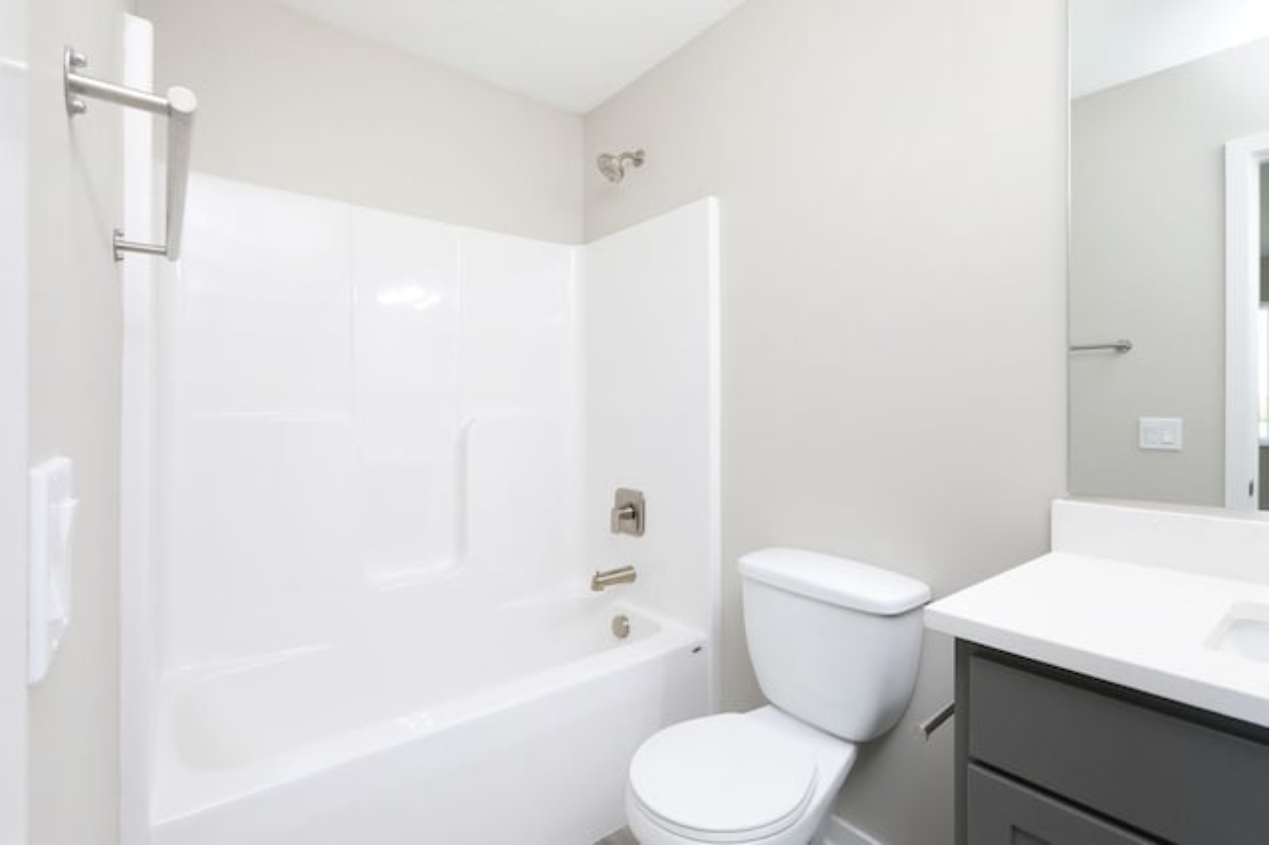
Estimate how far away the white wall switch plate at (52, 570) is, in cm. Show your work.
Edge pixels: (47, 459), (44, 678)
Real size ≈ 15.8 cm
Apparent size = √((47 - 44)² + (678 - 459)²) = 219 px
Focal length ≈ 600 px
Depth = focal length · real size / apparent size = 600 · 15.8 / 219 = 43.3 cm
